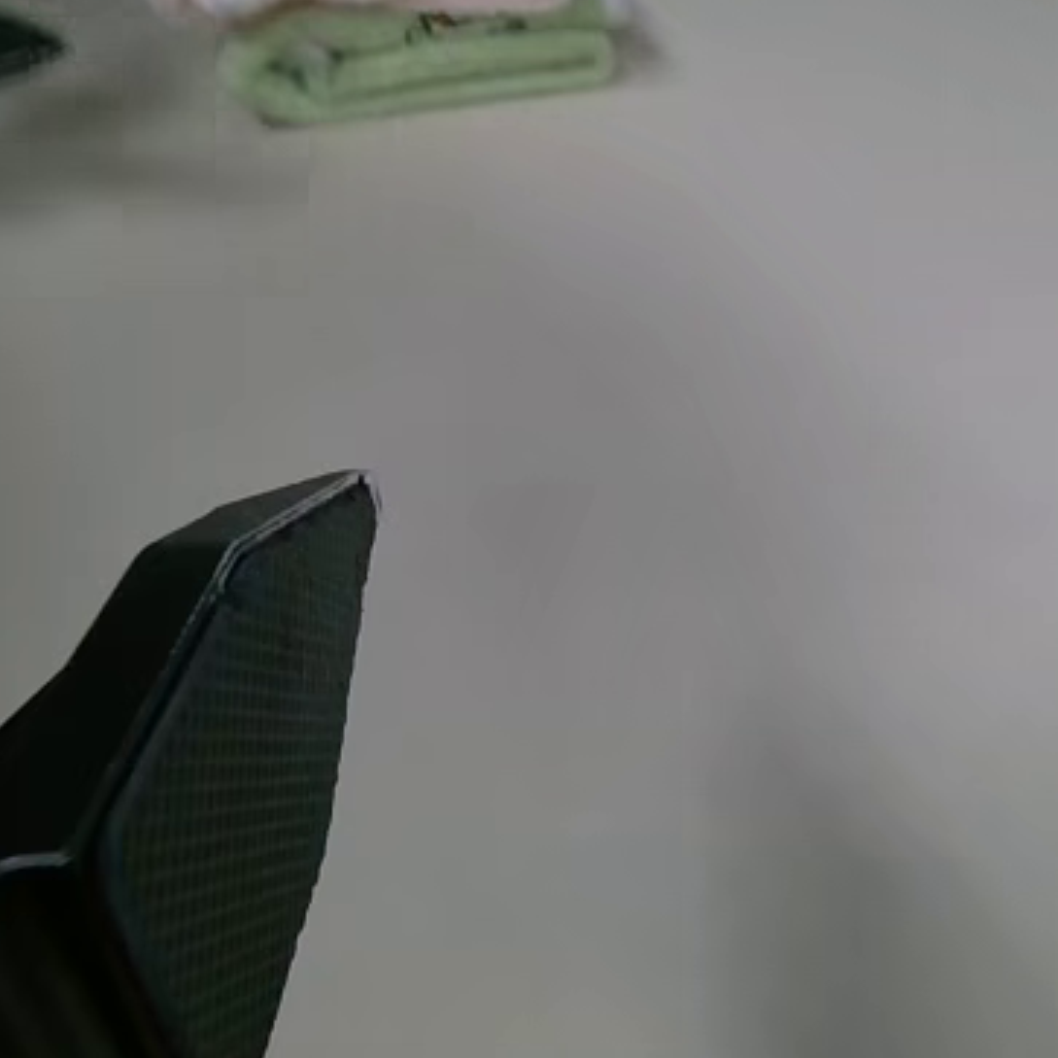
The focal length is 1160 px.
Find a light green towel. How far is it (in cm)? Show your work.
Location: (310, 65)
Edge pixels: (228, 84), (610, 19)
Size in pixels = sqrt((610 - 228)^2 + (84 - 19)^2) = 387 px
Actual size ≈ 15.5 cm
Depth = focal length * actual size / size in pixels = 1160 * 15.5 / 387 = 46.5 cm
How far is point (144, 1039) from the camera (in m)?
0.06
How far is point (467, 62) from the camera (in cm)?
46.3
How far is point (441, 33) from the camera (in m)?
0.46
